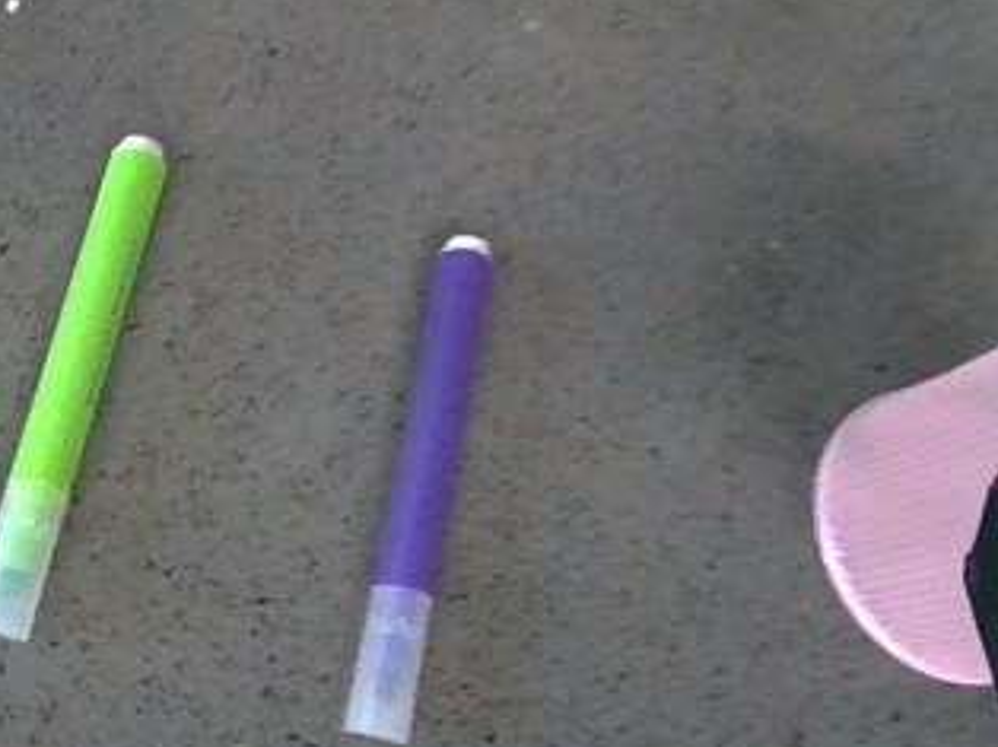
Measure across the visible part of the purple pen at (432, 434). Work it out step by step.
Physical span ~ 13.2 cm
Opposite edges: (376, 735), (469, 236)
Span in the image = sqrt((469 - 376)**2 + (735 - 236)**2) = 508 px
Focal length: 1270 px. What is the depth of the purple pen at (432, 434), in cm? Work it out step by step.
Distance from the camera = focal length * physical span / span in the image = 1270 * 13.2 / 508 = 33.0 cm
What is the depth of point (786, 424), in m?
0.359
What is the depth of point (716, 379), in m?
0.361
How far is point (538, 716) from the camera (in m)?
0.315
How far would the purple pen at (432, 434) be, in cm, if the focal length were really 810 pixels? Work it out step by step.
Distance from the camera = focal length * physical span / span in the image = 810 * 13.2 / 508 = 21.0 cm
